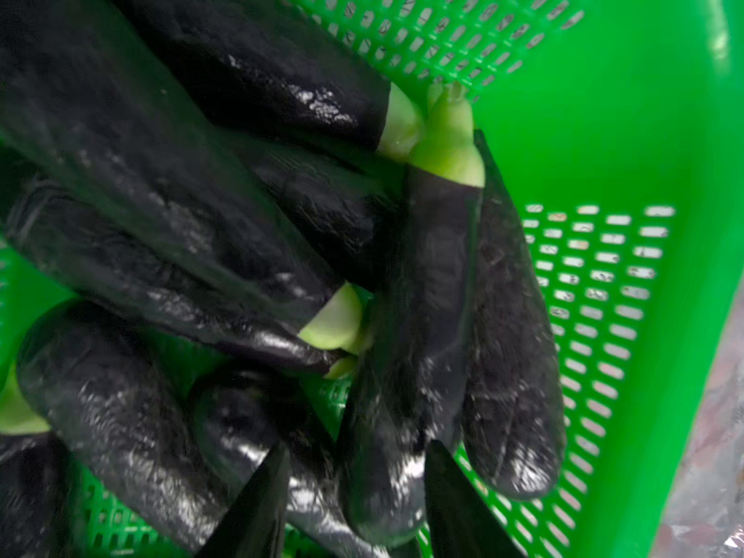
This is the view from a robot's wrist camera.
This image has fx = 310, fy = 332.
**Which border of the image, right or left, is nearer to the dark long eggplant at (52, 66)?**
Left

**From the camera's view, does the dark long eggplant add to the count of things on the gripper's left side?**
Yes

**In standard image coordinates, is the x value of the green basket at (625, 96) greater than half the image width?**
Yes

